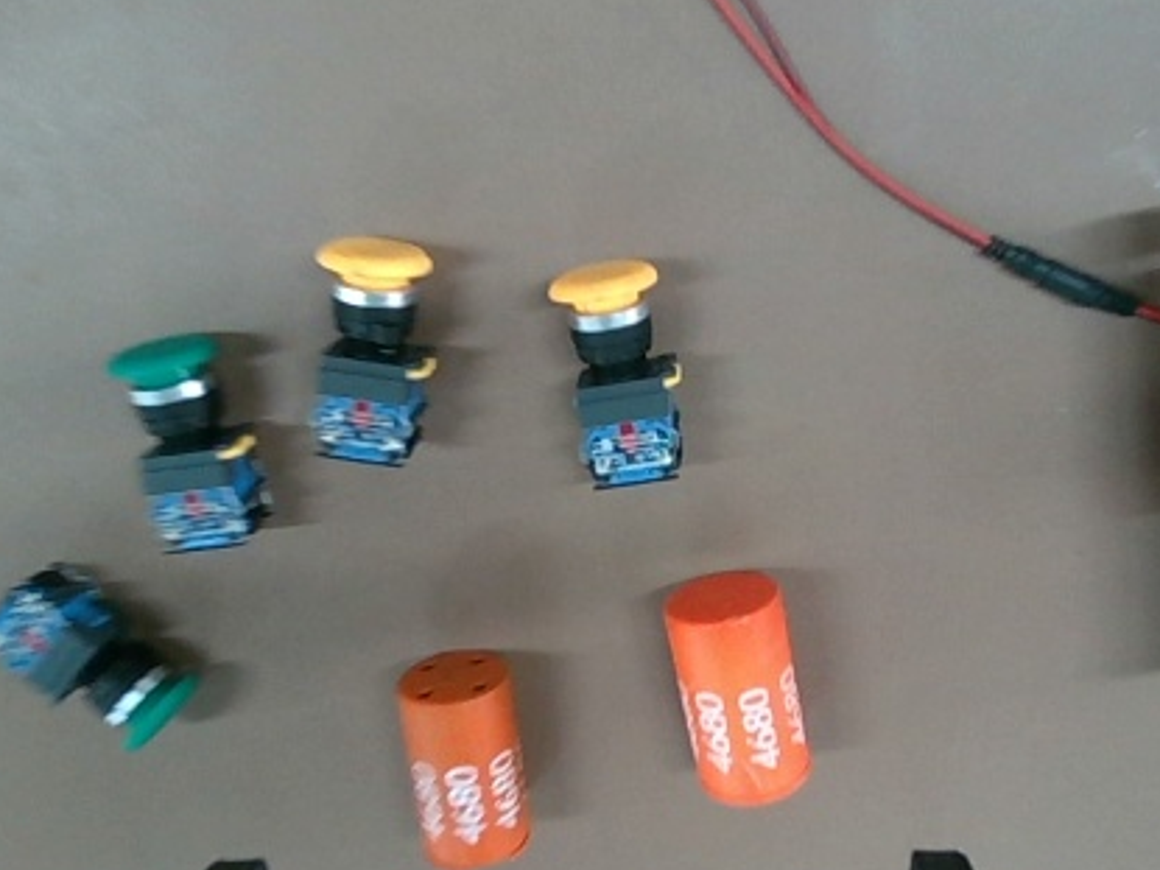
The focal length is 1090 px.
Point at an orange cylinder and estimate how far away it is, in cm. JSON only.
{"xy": [454, 697], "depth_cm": 42.2}
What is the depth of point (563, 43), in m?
0.375
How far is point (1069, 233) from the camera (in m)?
0.391
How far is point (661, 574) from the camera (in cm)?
44.2
